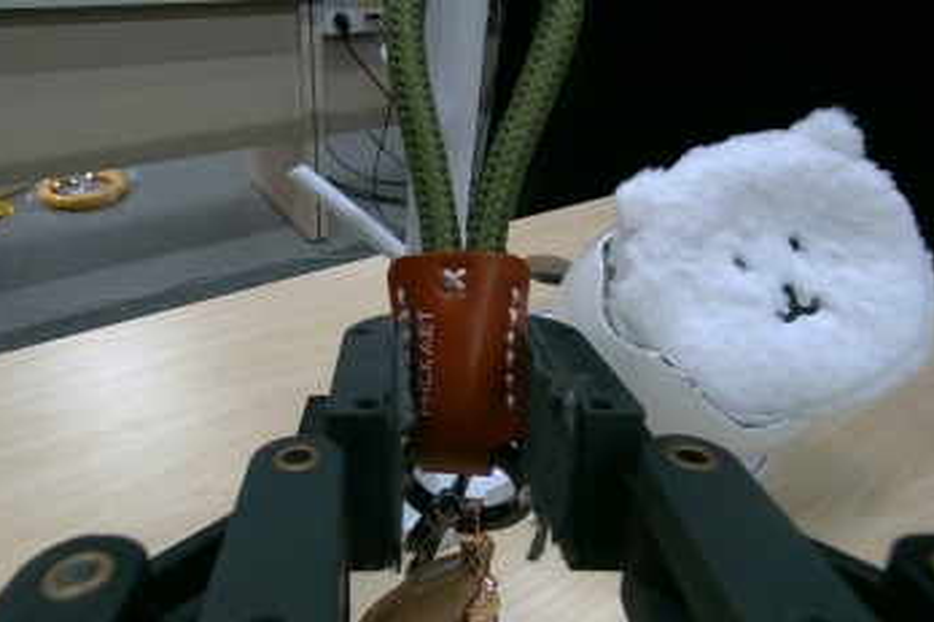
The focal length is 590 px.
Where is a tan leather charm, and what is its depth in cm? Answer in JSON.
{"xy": [456, 292], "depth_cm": 9.5}
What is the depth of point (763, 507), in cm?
6.1
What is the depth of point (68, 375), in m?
0.35
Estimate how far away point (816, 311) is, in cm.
25.6
